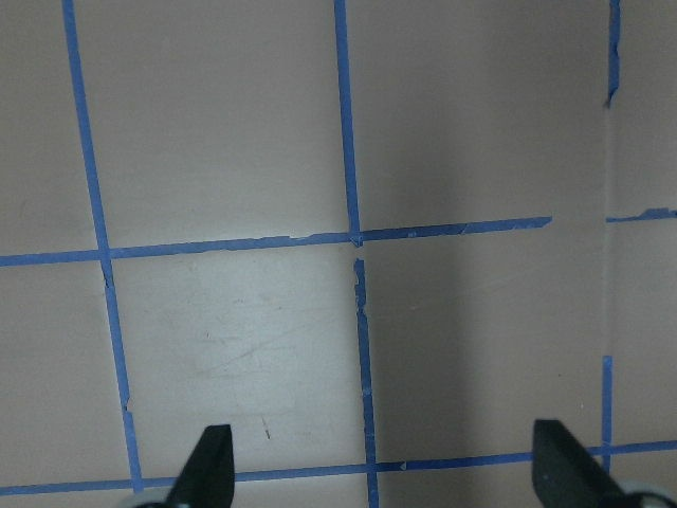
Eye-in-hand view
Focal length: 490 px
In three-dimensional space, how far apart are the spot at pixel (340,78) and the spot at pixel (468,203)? 0.165 metres
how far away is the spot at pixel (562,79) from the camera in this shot 0.445 metres
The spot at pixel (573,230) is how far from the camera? 0.466 metres
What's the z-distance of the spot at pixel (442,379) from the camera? 0.488 metres
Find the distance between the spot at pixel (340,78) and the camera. 0.443 metres
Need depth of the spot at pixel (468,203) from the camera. 0.462 metres
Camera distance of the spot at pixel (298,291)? 0.474 metres
